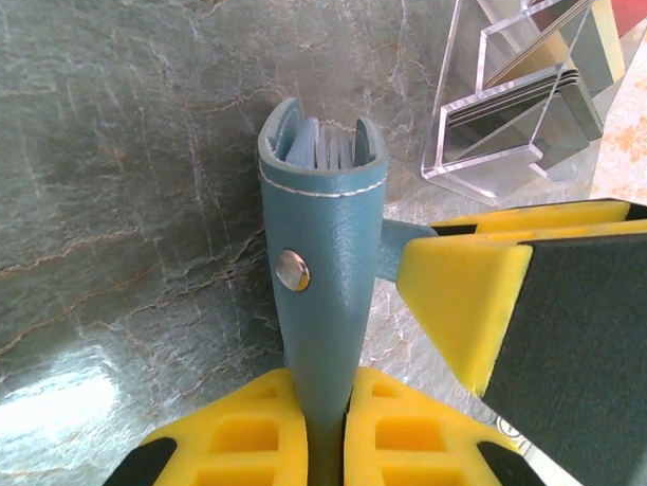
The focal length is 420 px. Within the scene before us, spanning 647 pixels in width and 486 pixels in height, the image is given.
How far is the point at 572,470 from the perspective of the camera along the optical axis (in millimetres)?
84

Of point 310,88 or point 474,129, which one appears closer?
point 310,88

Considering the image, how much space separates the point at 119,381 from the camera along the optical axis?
106mm

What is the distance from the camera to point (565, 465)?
8.5cm

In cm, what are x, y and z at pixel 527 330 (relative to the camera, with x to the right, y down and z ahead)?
(4.2, 1.8, 8.5)

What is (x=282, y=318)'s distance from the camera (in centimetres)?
6.8

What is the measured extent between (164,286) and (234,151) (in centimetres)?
4.2

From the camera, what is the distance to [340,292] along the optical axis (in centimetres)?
6.2

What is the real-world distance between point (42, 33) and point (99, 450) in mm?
97

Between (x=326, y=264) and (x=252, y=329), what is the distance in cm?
8.5

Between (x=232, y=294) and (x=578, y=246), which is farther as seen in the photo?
(x=232, y=294)

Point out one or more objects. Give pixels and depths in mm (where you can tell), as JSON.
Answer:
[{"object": "clear box", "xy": [460, 101]}, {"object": "teal card holder", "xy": [325, 281], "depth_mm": 61}]

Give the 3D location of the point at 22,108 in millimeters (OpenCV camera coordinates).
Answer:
(-58, -26, 79)

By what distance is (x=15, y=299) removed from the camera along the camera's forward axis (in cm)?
8.5

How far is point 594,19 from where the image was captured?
0.171m

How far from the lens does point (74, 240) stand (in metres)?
0.091

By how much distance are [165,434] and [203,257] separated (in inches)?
2.36

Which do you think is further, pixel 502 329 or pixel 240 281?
pixel 240 281
